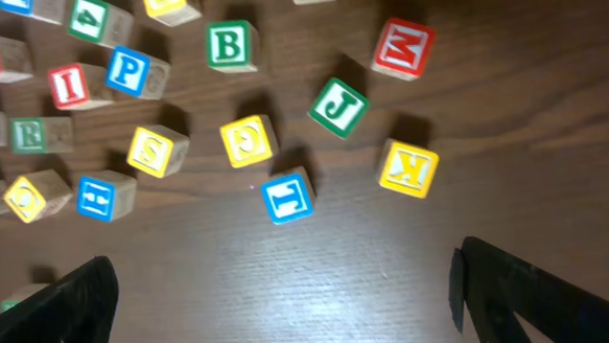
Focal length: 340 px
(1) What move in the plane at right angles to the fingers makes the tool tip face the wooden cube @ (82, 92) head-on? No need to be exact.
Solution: left by 147 millimeters, then up by 8 millimeters
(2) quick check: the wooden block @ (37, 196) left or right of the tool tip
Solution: left
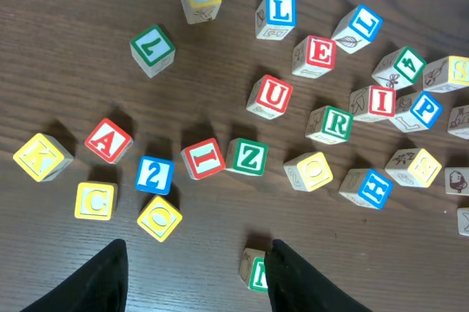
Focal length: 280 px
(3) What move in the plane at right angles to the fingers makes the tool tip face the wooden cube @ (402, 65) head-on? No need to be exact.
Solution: right by 213 millimeters, then up by 30 millimeters
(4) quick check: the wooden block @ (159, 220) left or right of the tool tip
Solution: left
